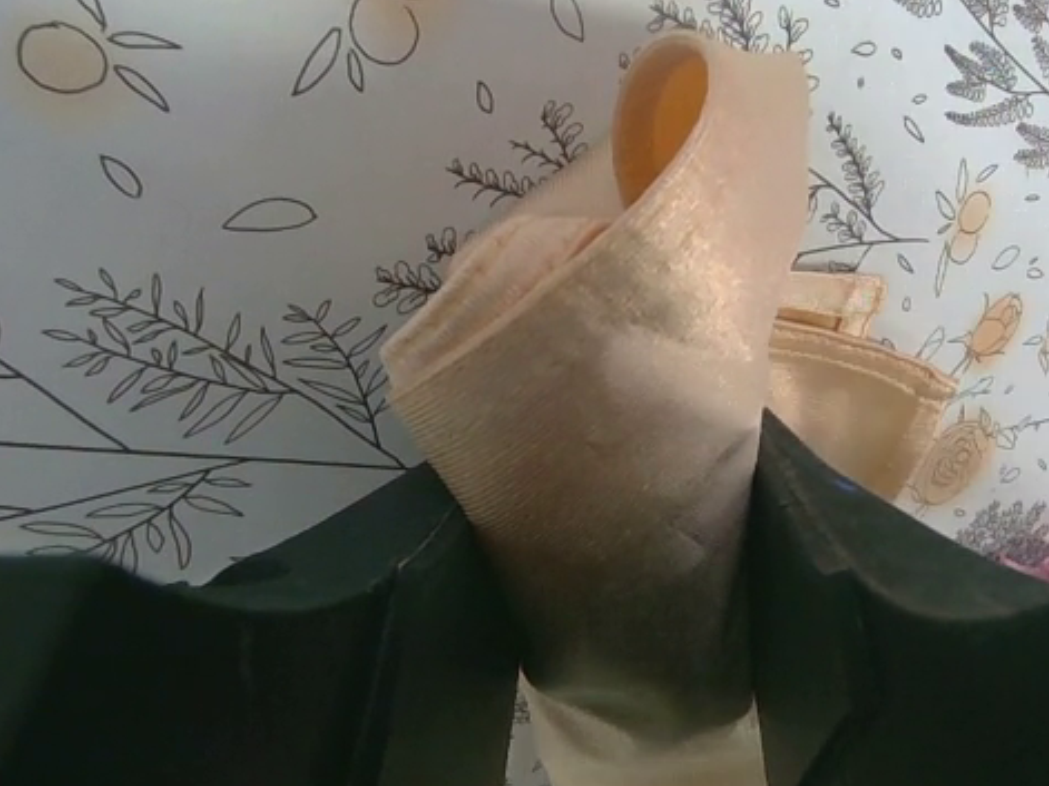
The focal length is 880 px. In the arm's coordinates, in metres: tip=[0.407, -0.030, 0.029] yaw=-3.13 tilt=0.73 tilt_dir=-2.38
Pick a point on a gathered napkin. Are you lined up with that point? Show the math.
Gathered napkin: pixel (595, 364)
Spot straight below the gripper: (597, 384)
Gap right in the image ≈ -0.028 m
Gap up in the image ≈ 0.032 m
Image right, in the arm's axes = (cos(yaw), sin(yaw)) = (cos(-3.13), sin(-3.13)) = (-1.000, -0.012)
Image up, in the arm's axes = (-sin(yaw), cos(yaw)) = (0.012, -1.000)
Move = gap right * image right + gap up * image up = -0.028 * (-1.000, -0.012) + 0.032 * (0.012, -1.000) = (0.028, -0.032) m
Goal = tip + move = (0.407, -0.030) + (0.028, -0.032) = (0.435, -0.062) m
Length of the move = sqrt(0.028^2 + (-0.032)^2) = 0.043 m
Lined up (within 0.02 m)? 0.043 >= 0.02, so no
